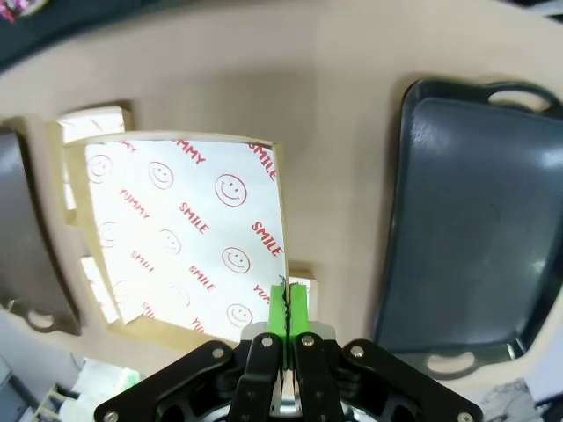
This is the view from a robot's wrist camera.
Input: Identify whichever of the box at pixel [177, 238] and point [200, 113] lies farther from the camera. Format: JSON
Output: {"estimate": "point [200, 113]"}
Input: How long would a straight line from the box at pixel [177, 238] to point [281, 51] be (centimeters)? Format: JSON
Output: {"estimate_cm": 21.4}
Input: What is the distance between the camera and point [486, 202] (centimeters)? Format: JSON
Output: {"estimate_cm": 31.3}
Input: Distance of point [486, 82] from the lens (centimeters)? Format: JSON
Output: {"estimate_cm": 26.2}
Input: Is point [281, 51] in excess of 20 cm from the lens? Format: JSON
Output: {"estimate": true}
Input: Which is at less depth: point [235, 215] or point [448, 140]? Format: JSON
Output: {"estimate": "point [235, 215]"}
